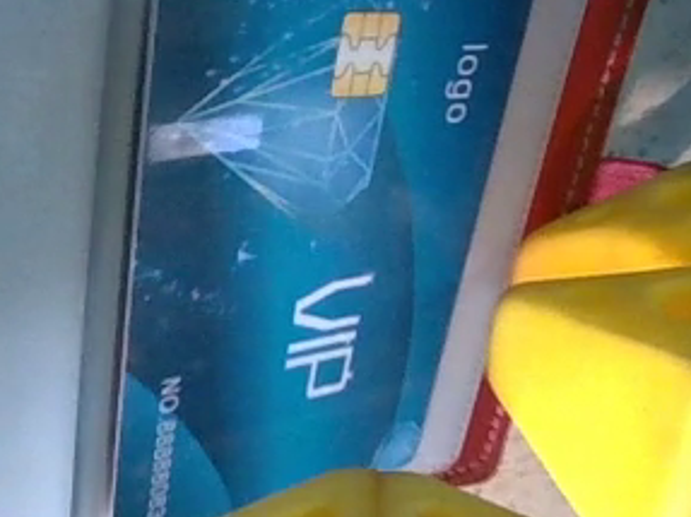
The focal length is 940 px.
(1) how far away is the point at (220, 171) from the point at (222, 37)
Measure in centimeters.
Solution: 1.7 cm.
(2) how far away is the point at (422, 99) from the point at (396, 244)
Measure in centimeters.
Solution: 2.2 cm.
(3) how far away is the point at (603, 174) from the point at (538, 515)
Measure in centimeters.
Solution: 9.5 cm.
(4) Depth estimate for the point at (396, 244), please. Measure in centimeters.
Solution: 13.4 cm.
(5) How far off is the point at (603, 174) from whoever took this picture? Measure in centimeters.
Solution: 15.7 cm.
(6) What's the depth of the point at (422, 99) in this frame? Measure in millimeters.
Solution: 123 mm.
